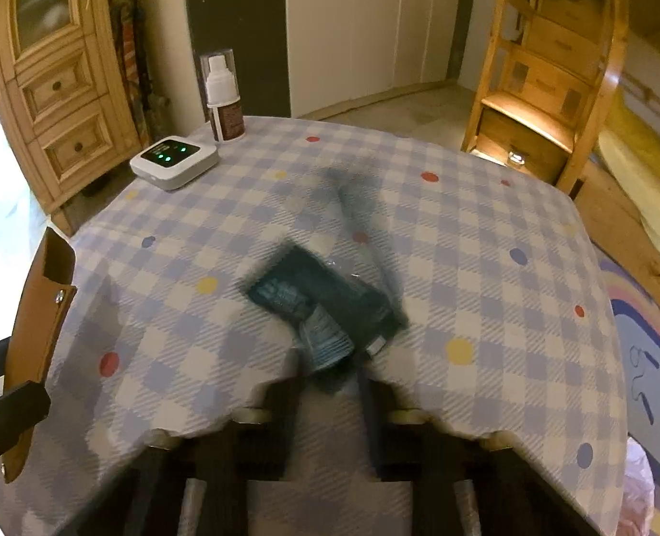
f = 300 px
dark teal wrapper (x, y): [320, 302]
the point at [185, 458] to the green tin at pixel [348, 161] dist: No green tin visible.
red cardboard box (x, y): Red cardboard box not visible.
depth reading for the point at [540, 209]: 214 mm.
